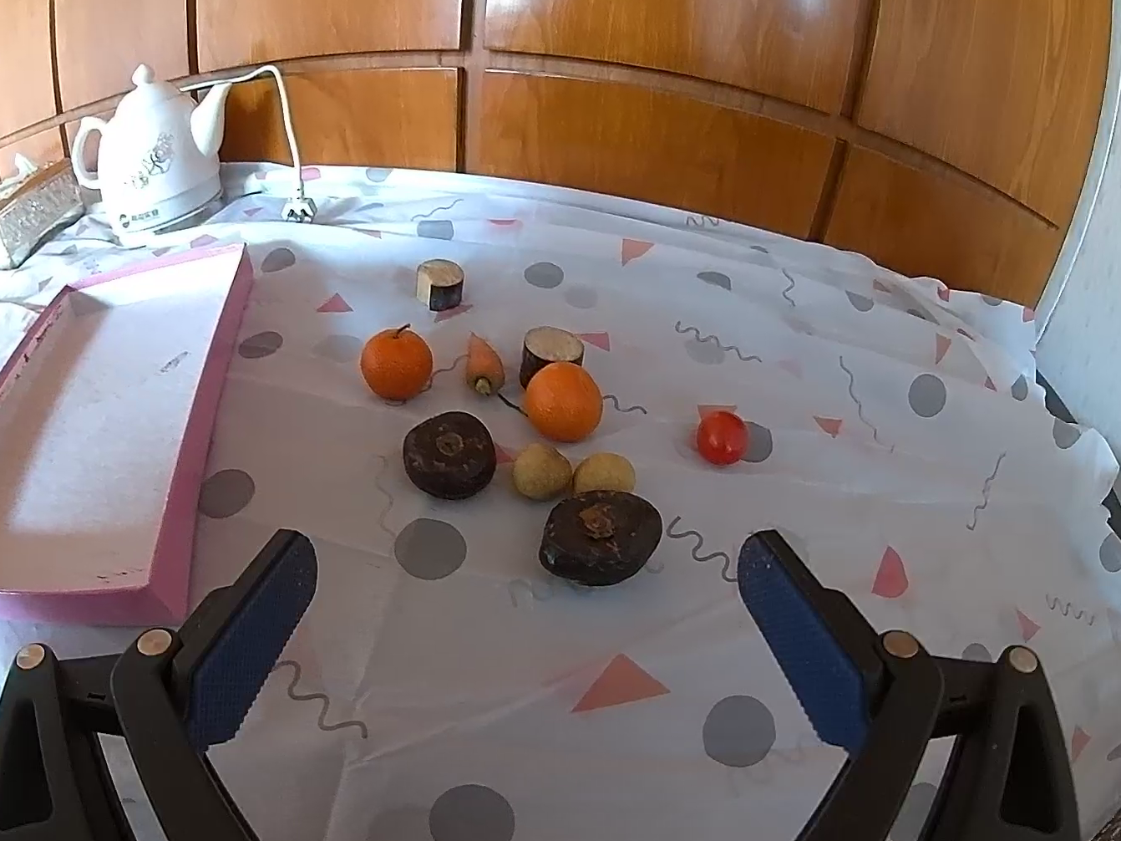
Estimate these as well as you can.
Prompt: Excluding the object nearer the right edge of the view, which one remains, the small red tomato at (720, 440) or the dark brown fruit at (446, 451)?
Response: The dark brown fruit.

Prompt: From which side of the photo should a sideways-moving cover start so that the dark brown fruit at (446, 451) stays visible longer than the small red tomato at (720, 440), left or right?
Response: Right.

